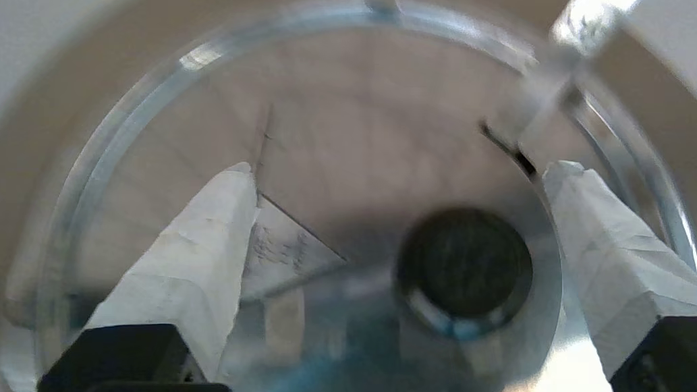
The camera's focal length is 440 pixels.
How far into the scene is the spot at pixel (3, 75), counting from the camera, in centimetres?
19.0 cm

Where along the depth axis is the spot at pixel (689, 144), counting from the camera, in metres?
0.179 m

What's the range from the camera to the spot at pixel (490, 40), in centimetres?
19.4 cm

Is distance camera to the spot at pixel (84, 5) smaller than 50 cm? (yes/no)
Yes

